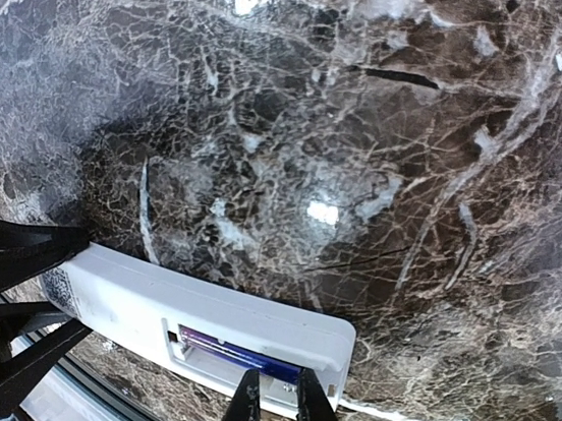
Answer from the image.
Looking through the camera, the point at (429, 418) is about 11.0 cm away.
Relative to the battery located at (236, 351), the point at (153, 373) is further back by 6.7 cm.
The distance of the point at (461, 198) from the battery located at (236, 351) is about 7.9 cm.
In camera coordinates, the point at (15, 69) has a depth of 12.4 cm.
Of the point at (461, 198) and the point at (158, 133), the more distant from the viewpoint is the point at (158, 133).
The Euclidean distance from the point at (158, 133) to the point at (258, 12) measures 5.0 cm.
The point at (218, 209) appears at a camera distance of 10.8 cm.
